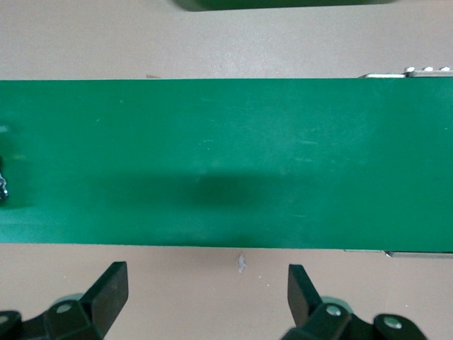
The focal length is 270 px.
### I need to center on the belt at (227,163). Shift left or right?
right

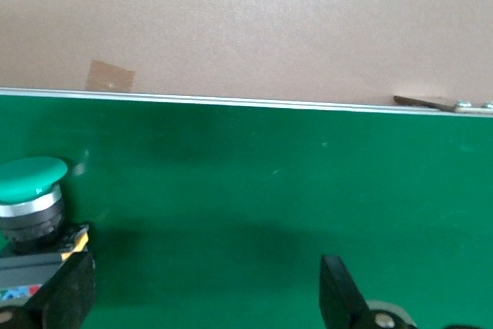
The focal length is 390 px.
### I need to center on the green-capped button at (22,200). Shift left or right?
left

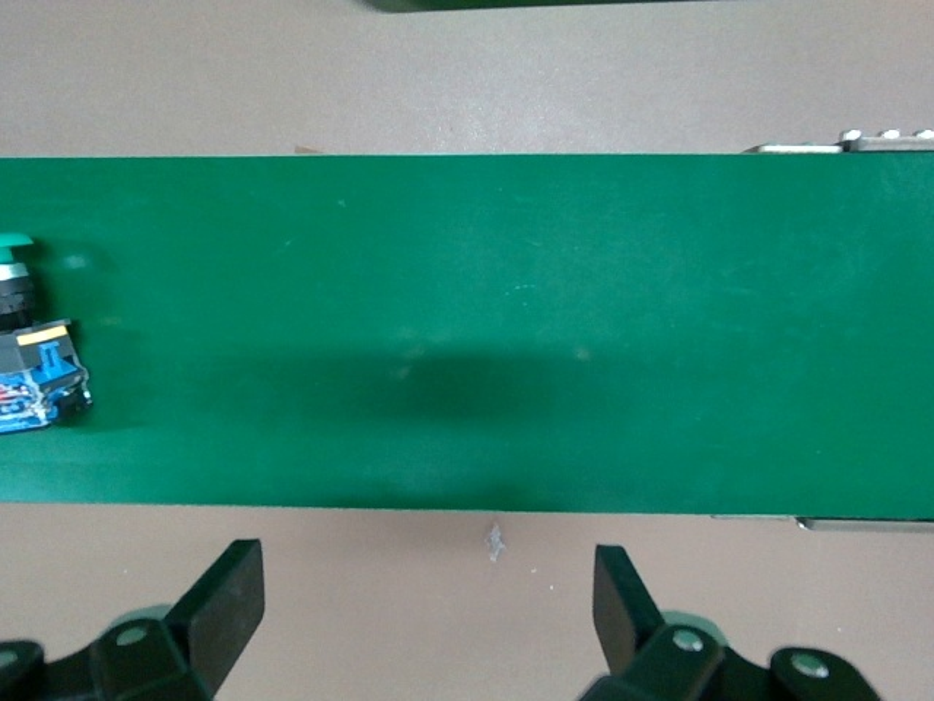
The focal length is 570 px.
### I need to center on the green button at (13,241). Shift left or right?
left

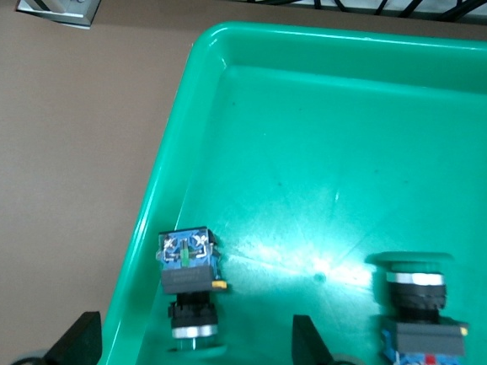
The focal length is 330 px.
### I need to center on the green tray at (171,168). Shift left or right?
left

